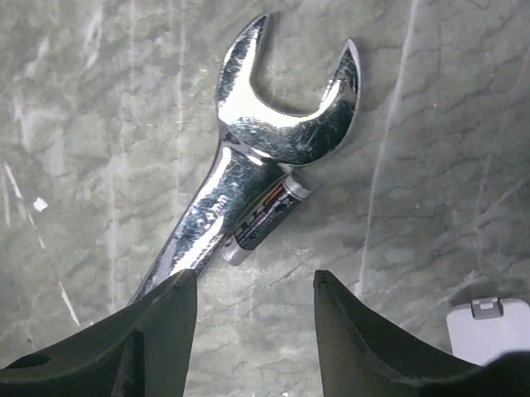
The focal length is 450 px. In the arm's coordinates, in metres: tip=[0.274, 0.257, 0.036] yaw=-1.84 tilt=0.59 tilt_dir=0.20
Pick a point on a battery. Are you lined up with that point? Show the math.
Battery: at (290, 192)
Spot straight below the gripper: (275, 248)
Offset right in the image ≈ 0.009 m
Offset up in the image ≈ 0.025 m
Image right, in the arm's axes = (cos(yaw), sin(yaw)) = (cos(-1.84), sin(-1.84)) = (-0.266, -0.964)
Image up, in the arm's axes = (-sin(yaw), cos(yaw)) = (0.964, -0.266)
Move = offset right · image right + offset up · image up = 0.009 · (-0.266, -0.964) + 0.025 · (0.964, -0.266) = (0.022, -0.015) m
Target = tip + move = (0.274, 0.257) + (0.022, -0.015) = (0.296, 0.242) m
Distance to move = √(0.022² + (-0.015)²) = 0.027 m
Lined up (within 0.02 m)? 0.027 ≥ 0.02, so no
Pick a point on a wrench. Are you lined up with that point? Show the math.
Wrench: at (272, 141)
Spot straight below the gripper: (275, 248)
Offset right in the image ≈ 0.002 m
Offset up in the image ≈ 0.043 m
Image right, in the arm's axes = (cos(yaw), sin(yaw)) = (cos(-1.84), sin(-1.84)) = (-0.266, -0.964)
Image up, in the arm's axes = (-sin(yaw), cos(yaw)) = (0.964, -0.266)
Move = offset right · image right + offset up · image up = 0.002 · (-0.266, -0.964) + 0.043 · (0.964, -0.266) = (0.041, -0.013) m
Target = tip + move = (0.274, 0.257) + (0.041, -0.013) = (0.315, 0.244) m
Distance to move = √(0.041² + (-0.013)²) = 0.043 m
Lined up (within 0.02 m)? 0.043 ≥ 0.02, so no
